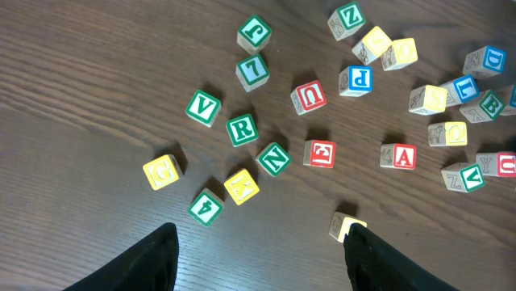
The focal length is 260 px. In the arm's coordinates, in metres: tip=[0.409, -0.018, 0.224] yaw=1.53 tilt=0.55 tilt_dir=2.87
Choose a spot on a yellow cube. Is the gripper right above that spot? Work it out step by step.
Yellow cube: pixel (162, 170)
Spot straight below the gripper: (233, 189)
Gap right in the picture ≈ -0.078 m
Gap up in the picture ≈ 0.020 m
Picture right, in the arm's axes = (cos(yaw), sin(yaw)) = (cos(1.53), sin(1.53)) = (0.041, 0.999)
Picture up, in the arm's axes = (-sin(yaw), cos(yaw)) = (-0.999, 0.041)
Move = gap right × picture right + gap up × picture up = -0.078 × (0.041, 0.999) + 0.020 × (-0.999, 0.041) = (-0.023, -0.077) m
Target = tip + move = (0.409, -0.018) + (-0.023, -0.077) = (0.386, -0.095) m
Distance to move = √((-0.023)² + (-0.077)²) = 0.080 m
Lined up (within 0.02 m)? 0.080 ≥ 0.02, so no
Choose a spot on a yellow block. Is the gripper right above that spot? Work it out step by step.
Yellow block: pixel (376, 40)
Spot straight below the gripper: (233, 189)
Gap right in the picture ≈ 0.172 m
Gap up in the picture ≈ 0.181 m
Picture right, in the arm's axes = (cos(yaw), sin(yaw)) = (cos(1.53), sin(1.53)) = (0.041, 0.999)
Picture up, in the arm's axes = (-sin(yaw), cos(yaw)) = (-0.999, 0.041)
Move = gap right × picture right + gap up × picture up = 0.172 × (0.041, 0.999) + 0.181 × (-0.999, 0.041) = (-0.174, 0.179) m
Target = tip + move = (0.409, -0.018) + (-0.174, 0.179) = (0.235, 0.161) m
Distance to move = √((-0.174)² + 0.179²) = 0.250 m
Lined up (within 0.02 m)? 0.250 ≥ 0.02, so no
